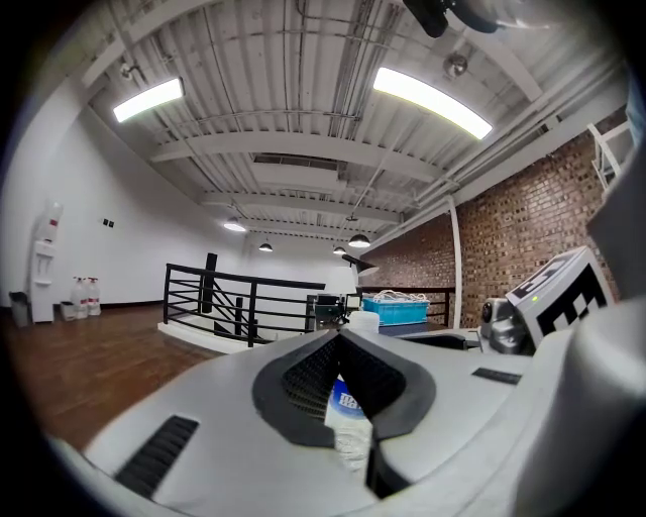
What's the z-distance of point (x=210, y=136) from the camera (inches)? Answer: 59
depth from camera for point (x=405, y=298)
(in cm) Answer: 102
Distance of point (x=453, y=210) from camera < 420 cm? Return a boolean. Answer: True
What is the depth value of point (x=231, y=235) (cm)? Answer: 435
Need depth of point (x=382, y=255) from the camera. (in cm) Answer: 449
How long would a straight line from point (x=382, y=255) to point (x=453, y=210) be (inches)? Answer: 104
